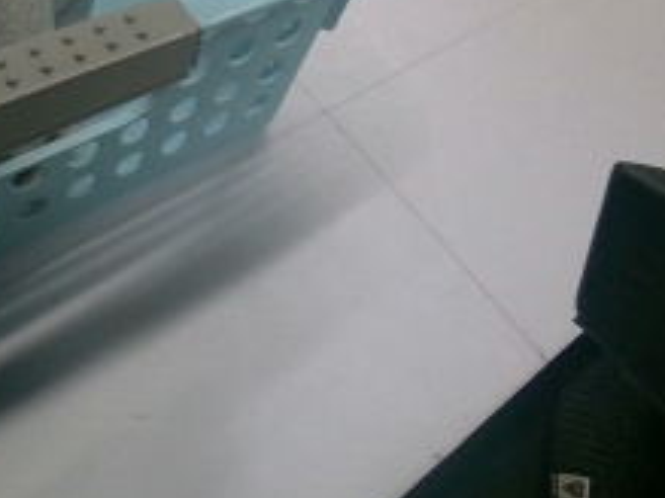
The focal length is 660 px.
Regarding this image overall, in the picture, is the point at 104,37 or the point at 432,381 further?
the point at 432,381

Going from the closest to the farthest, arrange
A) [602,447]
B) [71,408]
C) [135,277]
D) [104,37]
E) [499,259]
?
[104,37]
[71,408]
[135,277]
[499,259]
[602,447]

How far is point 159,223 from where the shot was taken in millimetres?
192

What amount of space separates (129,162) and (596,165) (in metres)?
0.17

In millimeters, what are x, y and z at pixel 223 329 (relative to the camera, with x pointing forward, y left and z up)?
(183, 31, -23)

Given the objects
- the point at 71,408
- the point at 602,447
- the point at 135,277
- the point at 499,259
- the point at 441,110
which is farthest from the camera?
the point at 602,447

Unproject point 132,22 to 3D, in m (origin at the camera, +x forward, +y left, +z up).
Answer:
(0.116, 0.037, 0.041)

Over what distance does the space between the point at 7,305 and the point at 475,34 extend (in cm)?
20.6

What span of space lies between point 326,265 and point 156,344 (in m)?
0.06

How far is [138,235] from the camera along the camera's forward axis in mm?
187

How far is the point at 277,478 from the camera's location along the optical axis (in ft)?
0.56

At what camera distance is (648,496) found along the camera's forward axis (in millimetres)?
263

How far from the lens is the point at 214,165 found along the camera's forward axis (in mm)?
207

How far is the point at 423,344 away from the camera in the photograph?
203 millimetres

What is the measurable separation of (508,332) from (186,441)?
0.10 m

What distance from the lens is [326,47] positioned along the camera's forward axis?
24.7 cm

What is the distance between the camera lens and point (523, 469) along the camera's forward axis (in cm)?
27.6

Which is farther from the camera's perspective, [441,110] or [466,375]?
[441,110]

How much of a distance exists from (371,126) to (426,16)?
0.214ft

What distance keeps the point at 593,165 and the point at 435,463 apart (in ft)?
0.44

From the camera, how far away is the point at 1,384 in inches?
6.15

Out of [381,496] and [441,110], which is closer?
[381,496]

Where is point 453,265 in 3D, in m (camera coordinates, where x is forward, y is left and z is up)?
(0.220, -0.037, -0.005)
